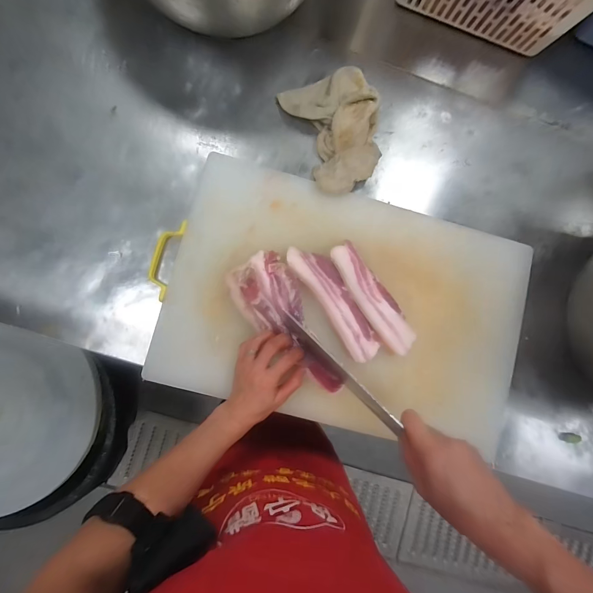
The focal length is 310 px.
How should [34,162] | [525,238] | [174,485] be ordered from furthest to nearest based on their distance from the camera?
[525,238] > [34,162] > [174,485]

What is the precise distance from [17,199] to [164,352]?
325 millimetres

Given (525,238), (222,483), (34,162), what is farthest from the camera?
(525,238)

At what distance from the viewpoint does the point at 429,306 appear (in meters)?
0.50

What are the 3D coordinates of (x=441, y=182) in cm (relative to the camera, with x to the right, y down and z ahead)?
(25.3, -19.9, 54.5)

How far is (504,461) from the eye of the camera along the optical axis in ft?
1.66

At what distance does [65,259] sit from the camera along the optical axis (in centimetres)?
46.3

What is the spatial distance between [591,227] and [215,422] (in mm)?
716

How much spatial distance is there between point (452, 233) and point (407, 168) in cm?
14.3

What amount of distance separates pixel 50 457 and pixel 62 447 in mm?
35

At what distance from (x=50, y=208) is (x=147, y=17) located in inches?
13.41

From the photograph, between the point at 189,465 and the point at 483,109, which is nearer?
the point at 189,465

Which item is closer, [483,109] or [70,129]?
[70,129]

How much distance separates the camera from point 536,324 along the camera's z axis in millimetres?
533

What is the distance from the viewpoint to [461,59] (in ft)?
1.89

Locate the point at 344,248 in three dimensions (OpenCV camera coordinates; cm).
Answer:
(7.0, -6.8, 45.0)

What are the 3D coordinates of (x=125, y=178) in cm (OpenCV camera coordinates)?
(-26.9, -18.5, 49.0)

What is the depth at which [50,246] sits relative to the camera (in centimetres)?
46.2

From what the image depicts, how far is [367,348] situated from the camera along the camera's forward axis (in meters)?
0.45

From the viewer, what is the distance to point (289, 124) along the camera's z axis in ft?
1.66

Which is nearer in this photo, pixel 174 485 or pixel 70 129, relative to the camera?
pixel 174 485

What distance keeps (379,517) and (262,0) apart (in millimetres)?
1628

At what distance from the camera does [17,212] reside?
0.47m
